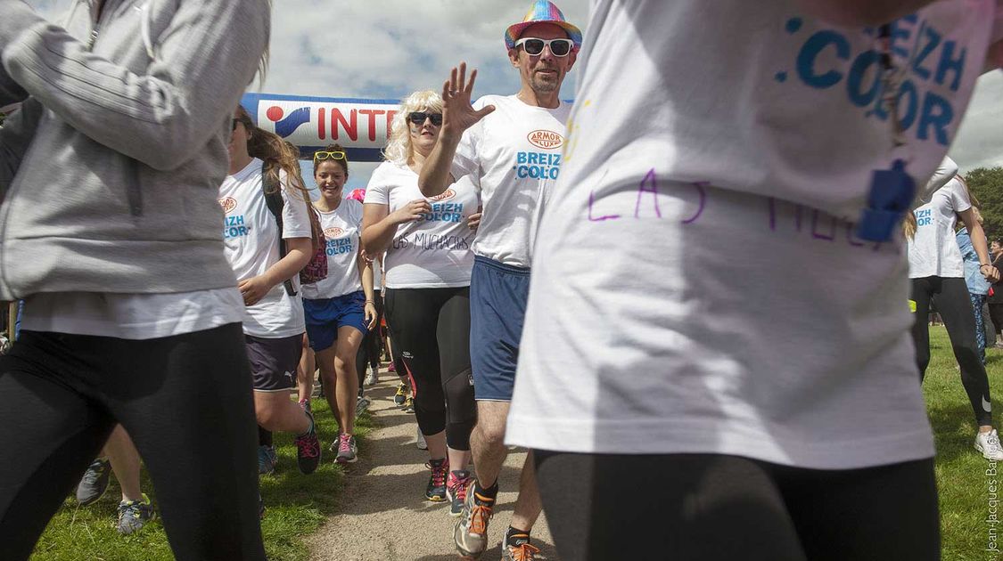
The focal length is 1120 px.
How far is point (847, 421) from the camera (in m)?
1.864
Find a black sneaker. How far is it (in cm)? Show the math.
Pixel: (308, 449)
Endpoints: (306, 474), (310, 413)
Span in the image = sqrt((310 - 306)**2 + (474 - 413)**2) = 61 px
True span ~ 24.0 cm
Depth = focal length * true span / span in the image = 1120 * 24.0 / 61 = 440.7 cm
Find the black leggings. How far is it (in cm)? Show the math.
Pixel: (436, 357)
Endpoints: (420, 288), (456, 449)
Span in the image = sqrt((456 - 420)**2 + (449 - 288)**2) = 165 px
True span ~ 58.4 cm
Depth = focal length * true span / span in the image = 1120 * 58.4 / 165 = 396.4 cm
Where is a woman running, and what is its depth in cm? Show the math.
Pixel: (428, 289)
Endpoints: (407, 97), (456, 515)
Span in the image = sqrt((456 - 407)**2 + (515 - 97)**2) = 421 px
True span ~ 150.8 cm
Depth = focal length * true span / span in the image = 1120 * 150.8 / 421 = 401.2 cm
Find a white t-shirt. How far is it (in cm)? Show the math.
Pixel: (131, 313)
Endpoints: (21, 318), (242, 310)
Span in the image = sqrt((242 - 21)**2 + (318 - 310)**2) = 221 px
True span ~ 43.4 cm
Depth = focal length * true span / span in the image = 1120 * 43.4 / 221 = 219.9 cm
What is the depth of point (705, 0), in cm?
183.1
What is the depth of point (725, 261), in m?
1.834
